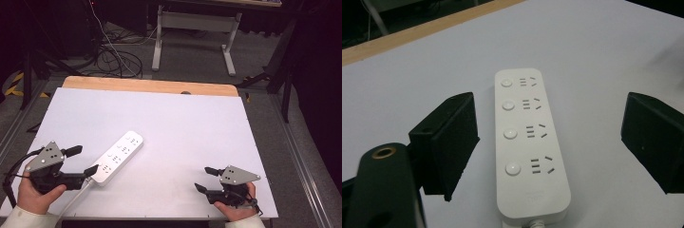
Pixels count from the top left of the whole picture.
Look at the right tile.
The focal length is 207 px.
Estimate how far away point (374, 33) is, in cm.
149.6
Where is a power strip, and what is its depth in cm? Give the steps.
Pixel: (529, 142)
Edge pixels: (496, 148), (559, 147)
Apparent size = sqrt((559 - 496)**2 + (148 - 147)**2) = 63 px
True size ~ 6.6 cm
Depth = focal length * true size / apparent size = 207 * 6.6 / 63 = 21.7 cm
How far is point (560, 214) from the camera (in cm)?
18.2
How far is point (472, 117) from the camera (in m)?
0.101
